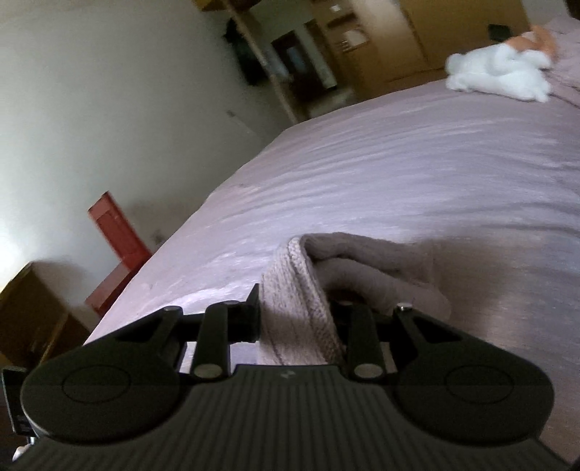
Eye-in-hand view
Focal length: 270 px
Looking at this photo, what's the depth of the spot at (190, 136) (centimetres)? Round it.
212 centimetres.
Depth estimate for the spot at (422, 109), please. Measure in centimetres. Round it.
80 centimetres.
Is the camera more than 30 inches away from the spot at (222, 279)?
No.
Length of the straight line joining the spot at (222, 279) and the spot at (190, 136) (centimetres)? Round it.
195 centimetres.
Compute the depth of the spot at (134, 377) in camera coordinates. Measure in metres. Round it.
0.05 metres.
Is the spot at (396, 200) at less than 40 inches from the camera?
Yes.
